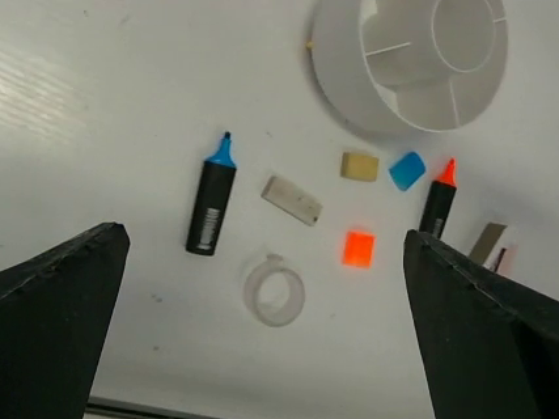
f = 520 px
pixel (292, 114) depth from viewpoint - 44.0 centimetres
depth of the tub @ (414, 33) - 36.0 centimetres
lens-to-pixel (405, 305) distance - 51.7 centimetres
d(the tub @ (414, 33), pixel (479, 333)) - 31.2 centimetres
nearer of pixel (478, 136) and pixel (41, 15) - pixel (41, 15)
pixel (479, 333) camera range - 9.2 centimetres
